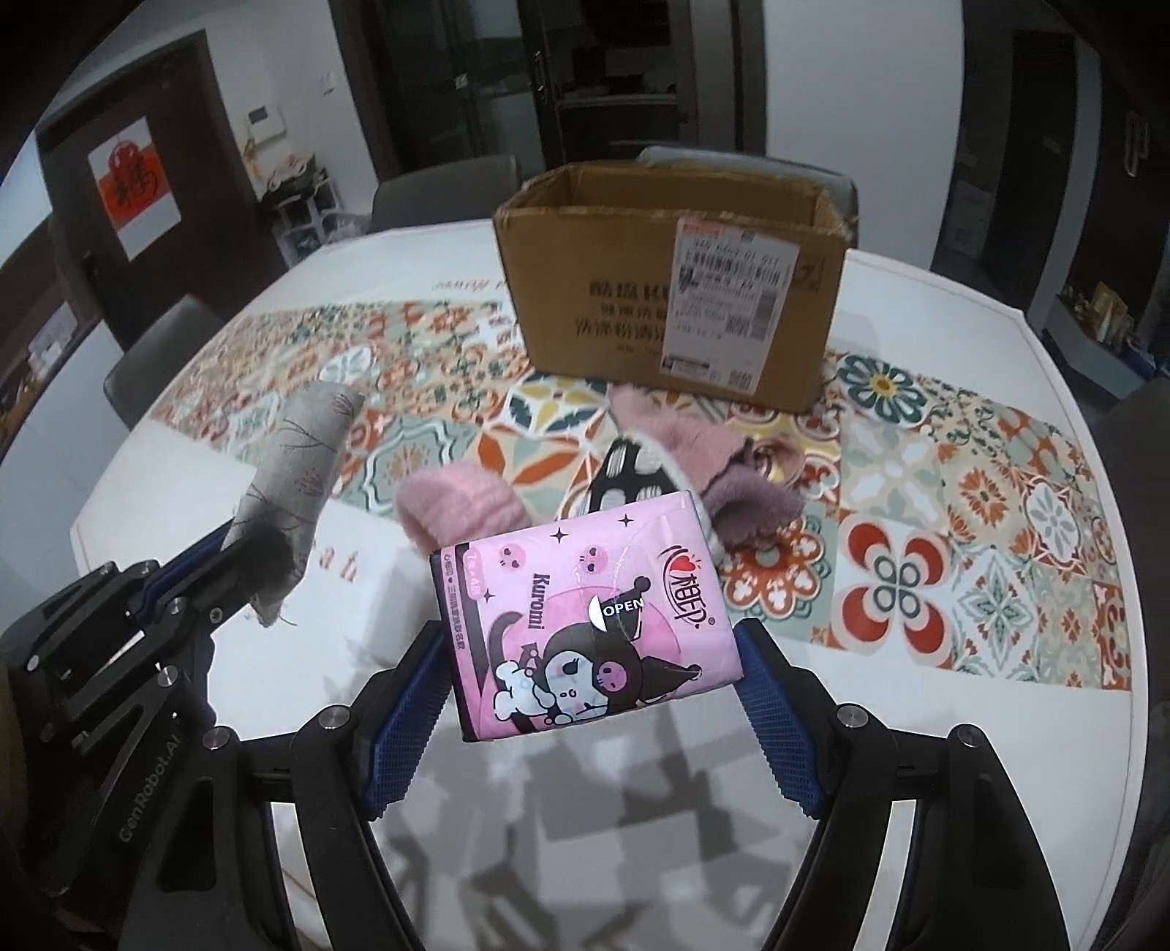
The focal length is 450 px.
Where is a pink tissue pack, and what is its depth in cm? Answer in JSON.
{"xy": [583, 619], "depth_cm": 10.1}
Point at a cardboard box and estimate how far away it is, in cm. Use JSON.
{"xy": [586, 235], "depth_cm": 25.1}
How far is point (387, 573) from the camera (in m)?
0.278
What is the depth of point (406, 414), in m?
0.371
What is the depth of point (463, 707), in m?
0.095
